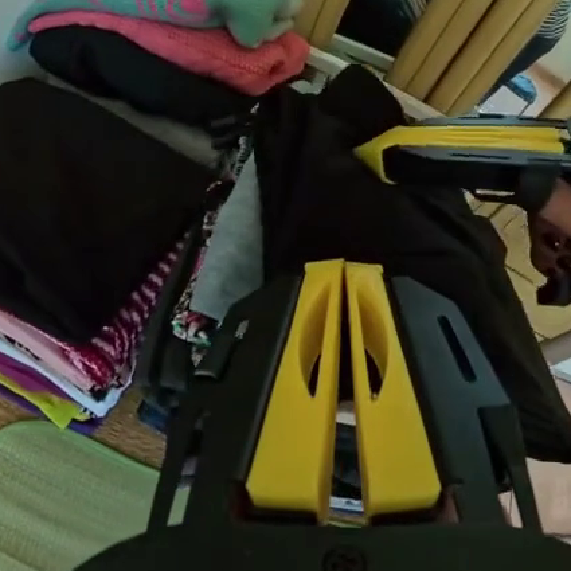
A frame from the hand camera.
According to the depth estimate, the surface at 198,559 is 5 centimeters from the camera.
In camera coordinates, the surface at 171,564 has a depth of 5 centimeters.
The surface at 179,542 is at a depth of 5 centimeters.
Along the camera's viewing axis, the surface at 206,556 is 5 centimeters out.
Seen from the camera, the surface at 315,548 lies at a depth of 5 centimeters.
